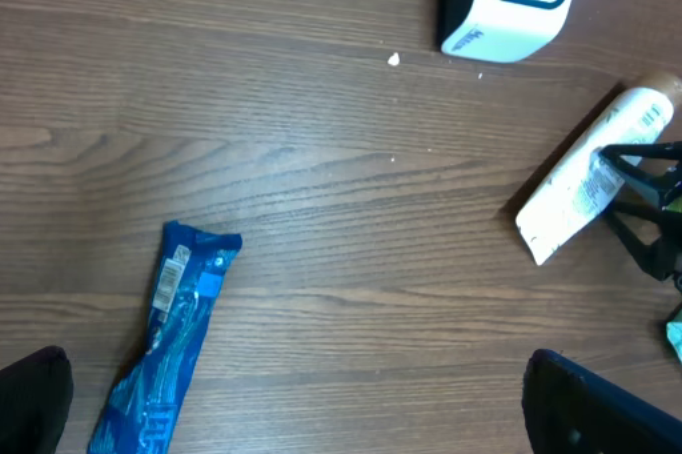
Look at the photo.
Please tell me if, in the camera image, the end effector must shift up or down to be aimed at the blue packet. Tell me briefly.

Looks like down.

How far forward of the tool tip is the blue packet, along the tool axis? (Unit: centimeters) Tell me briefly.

Approximately 14.0 centimeters.

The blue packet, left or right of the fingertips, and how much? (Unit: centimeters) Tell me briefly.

11.3 centimeters left, roughly.

